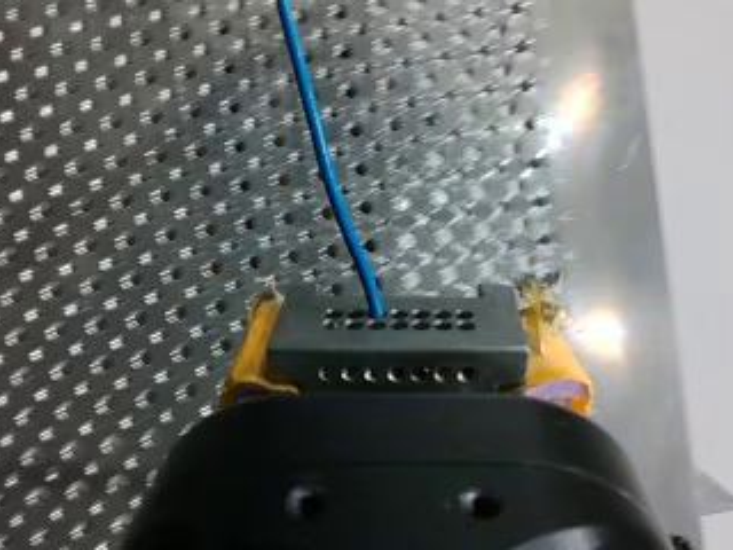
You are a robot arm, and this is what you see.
### Does the gap between the lens and the point at (399, 271) exceed 200 mm?
yep

### Guess how far the point at (615, 159) is from the lens. I need it in millimetres.
360

### Can you estimate how far the point at (399, 271) is from the point at (214, 388) (millimetres)?
112

### what is distance of the point at (305, 156) to the camera
I need it in millimetres.
362

### How far back from the lens is the point at (214, 388) (millimetres)?
356

### Check whether the distance from the camera to the point at (321, 85) exceeds 650 mm.
nope

### Using depth, how far is the point at (537, 120) from the point at (321, 85) (millimetres)?
113

### What is the distance between the camera and the point at (177, 207) (millimetres)?
360

